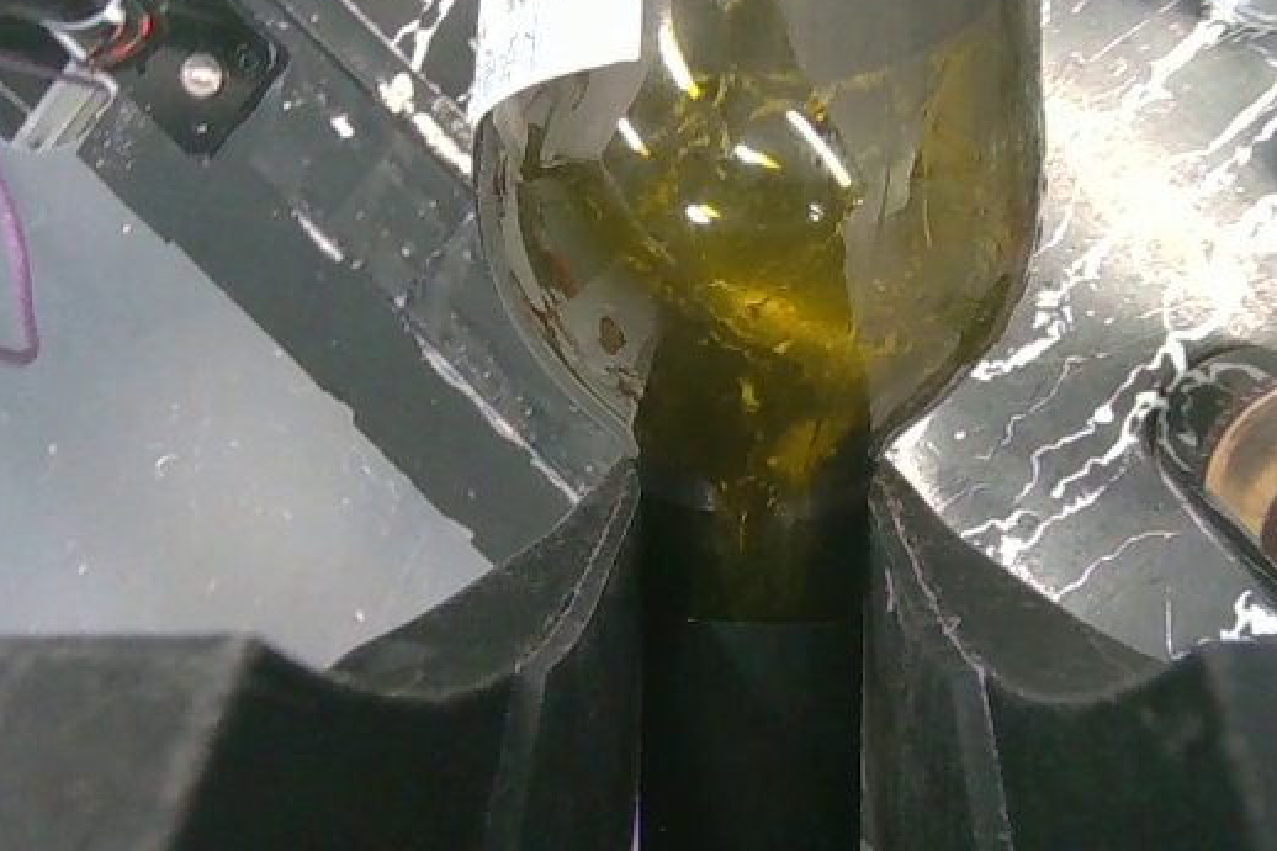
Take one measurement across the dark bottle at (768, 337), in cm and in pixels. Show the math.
Actual size ≈ 5.7 cm
Endpoints: (536, 337), (992, 337)
Size in pixels = 992 - 536 = 456 px
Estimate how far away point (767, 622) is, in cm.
11.6
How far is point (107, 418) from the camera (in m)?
0.48
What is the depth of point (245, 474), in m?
0.47
